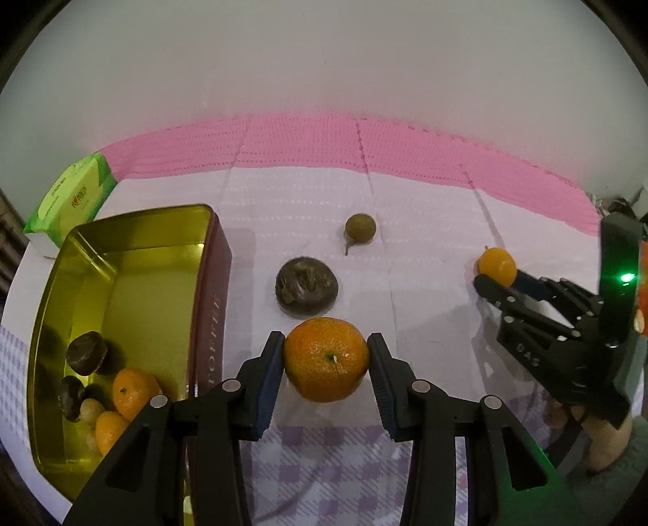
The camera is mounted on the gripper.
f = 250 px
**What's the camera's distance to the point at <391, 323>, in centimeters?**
roughly 17.8 cm

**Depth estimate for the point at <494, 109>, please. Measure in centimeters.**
roughly 28.5 cm

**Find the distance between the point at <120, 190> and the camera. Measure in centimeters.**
roughly 23.4 cm

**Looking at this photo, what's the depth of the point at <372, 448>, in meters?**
roughly 0.130 m

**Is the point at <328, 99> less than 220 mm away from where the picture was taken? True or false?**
false

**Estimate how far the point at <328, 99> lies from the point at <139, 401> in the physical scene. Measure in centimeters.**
roughly 41.8 cm

